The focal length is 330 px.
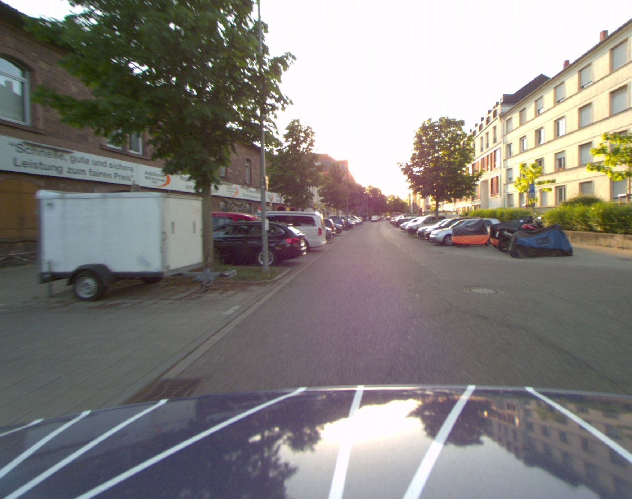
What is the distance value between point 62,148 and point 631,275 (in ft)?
60.9

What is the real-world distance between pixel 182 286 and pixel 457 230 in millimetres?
12854

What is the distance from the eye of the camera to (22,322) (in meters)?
6.34

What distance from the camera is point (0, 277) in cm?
1053

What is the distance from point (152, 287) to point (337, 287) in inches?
169

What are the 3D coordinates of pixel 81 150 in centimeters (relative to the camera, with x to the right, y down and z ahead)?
(-860, -377, 1337)

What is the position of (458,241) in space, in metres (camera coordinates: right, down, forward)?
(7.21, -0.42, 15.63)

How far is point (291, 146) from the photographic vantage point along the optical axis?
20.8 m

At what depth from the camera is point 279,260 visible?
10799 mm

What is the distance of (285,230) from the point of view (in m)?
11.3

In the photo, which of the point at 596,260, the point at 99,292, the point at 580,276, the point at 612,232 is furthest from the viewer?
the point at 612,232

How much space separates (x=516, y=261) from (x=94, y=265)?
1213 centimetres

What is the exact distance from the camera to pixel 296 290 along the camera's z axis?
8054 mm

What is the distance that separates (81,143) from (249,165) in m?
16.0

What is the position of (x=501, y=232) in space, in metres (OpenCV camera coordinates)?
(7.63, -0.70, 12.42)

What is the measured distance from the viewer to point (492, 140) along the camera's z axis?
40680 mm

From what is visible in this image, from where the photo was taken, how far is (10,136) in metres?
11.1

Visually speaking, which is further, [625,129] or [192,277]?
[625,129]

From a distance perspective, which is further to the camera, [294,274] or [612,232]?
[612,232]

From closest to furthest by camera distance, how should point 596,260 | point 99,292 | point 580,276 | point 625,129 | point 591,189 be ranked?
1. point 99,292
2. point 580,276
3. point 596,260
4. point 625,129
5. point 591,189

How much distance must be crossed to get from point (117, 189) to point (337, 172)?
1328 inches

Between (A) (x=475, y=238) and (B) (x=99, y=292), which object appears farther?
(A) (x=475, y=238)

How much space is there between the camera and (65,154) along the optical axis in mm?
12509
